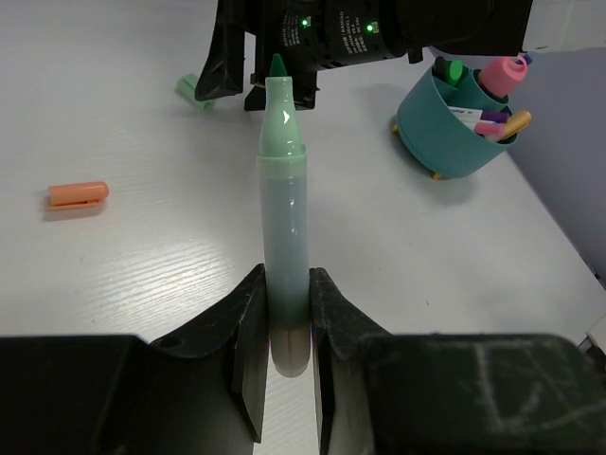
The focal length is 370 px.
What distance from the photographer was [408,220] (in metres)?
0.46

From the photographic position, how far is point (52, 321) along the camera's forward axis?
248 millimetres

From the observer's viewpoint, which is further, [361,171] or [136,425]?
[361,171]

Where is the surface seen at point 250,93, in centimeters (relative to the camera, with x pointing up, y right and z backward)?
(15.6, -6.2, -41.4)

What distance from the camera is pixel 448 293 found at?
1.390 feet

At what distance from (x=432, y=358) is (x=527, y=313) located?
523mm

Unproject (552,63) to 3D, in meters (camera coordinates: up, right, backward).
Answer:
(0.290, 0.424, -0.629)

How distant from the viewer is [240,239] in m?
0.34

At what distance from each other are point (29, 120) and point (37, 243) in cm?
11.5

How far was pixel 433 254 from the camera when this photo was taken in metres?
0.45

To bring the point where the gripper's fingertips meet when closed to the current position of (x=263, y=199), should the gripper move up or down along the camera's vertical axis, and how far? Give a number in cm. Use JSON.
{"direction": "up", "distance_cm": 2.6}

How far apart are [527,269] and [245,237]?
0.41 m

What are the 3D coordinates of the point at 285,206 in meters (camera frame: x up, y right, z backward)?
(0.008, -0.006, -0.108)

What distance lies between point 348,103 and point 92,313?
410mm

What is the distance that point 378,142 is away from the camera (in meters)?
0.50

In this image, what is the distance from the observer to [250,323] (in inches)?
3.44

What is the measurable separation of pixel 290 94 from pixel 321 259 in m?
0.28

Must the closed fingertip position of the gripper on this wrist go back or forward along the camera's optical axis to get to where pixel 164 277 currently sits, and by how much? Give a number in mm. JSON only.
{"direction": "forward", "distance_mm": 146}

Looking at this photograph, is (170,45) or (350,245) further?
(170,45)

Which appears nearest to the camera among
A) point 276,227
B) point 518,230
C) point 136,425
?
point 136,425

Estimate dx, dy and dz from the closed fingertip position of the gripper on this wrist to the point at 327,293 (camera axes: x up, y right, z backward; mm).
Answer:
(-2, 12, 39)

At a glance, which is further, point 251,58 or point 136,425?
point 251,58

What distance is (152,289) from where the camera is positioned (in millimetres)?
287

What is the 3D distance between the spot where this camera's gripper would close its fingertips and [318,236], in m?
0.23

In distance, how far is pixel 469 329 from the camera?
412mm

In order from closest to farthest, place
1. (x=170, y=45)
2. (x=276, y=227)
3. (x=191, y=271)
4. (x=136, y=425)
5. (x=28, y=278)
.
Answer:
(x=136, y=425)
(x=276, y=227)
(x=28, y=278)
(x=191, y=271)
(x=170, y=45)
